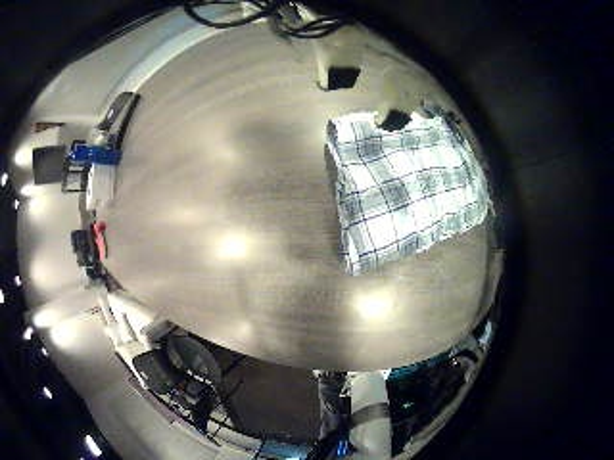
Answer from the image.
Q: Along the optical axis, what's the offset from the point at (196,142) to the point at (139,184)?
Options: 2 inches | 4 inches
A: 4 inches
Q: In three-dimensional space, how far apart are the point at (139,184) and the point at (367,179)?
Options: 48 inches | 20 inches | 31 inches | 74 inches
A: 20 inches
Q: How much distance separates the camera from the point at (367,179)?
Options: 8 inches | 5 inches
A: 5 inches
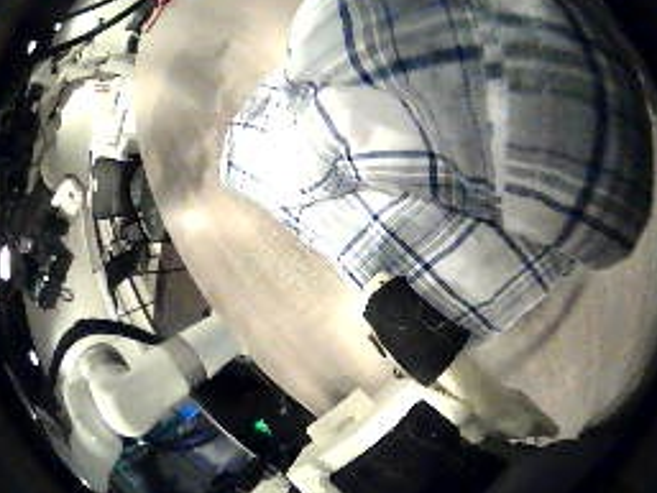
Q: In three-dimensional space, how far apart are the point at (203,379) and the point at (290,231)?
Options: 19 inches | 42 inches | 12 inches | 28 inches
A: 12 inches
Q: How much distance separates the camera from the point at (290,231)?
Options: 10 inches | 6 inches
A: 6 inches
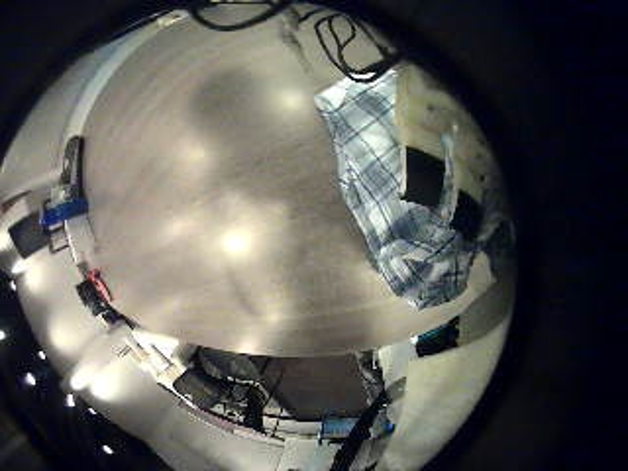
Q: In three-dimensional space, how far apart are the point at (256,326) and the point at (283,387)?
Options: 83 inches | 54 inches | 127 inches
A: 83 inches
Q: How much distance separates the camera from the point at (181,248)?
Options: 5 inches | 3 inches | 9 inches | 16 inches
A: 9 inches
